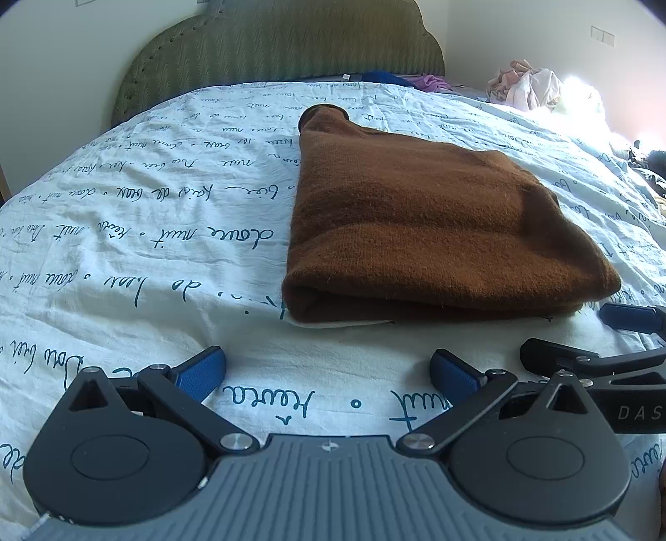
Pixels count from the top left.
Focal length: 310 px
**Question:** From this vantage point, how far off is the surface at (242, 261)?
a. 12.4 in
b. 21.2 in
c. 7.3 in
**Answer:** c

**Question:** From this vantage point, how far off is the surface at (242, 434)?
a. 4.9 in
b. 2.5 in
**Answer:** b

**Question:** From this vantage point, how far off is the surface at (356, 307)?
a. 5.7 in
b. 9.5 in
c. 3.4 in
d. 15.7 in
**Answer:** a

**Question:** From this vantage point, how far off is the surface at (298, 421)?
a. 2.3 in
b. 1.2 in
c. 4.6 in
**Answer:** c

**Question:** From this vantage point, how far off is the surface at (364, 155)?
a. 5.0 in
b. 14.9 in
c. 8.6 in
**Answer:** c

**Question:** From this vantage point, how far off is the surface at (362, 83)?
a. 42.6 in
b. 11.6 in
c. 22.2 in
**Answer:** c

